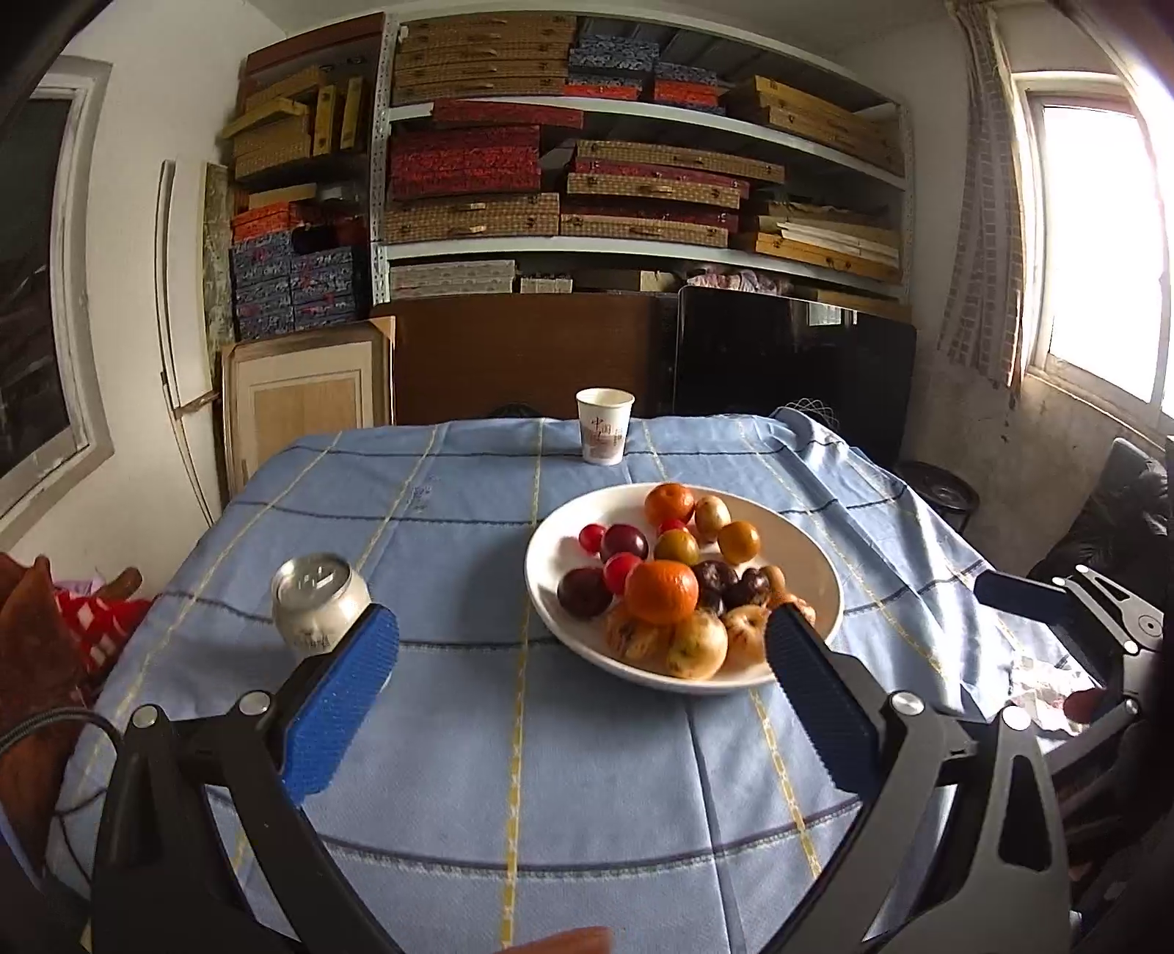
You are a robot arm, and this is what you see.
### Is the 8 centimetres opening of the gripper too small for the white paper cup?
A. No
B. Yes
A

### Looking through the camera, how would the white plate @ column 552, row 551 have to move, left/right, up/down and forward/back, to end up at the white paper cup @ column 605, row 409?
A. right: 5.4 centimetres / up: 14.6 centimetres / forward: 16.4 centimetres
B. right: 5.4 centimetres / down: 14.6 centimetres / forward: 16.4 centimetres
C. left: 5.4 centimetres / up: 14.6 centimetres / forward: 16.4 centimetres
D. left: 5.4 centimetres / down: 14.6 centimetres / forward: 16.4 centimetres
A

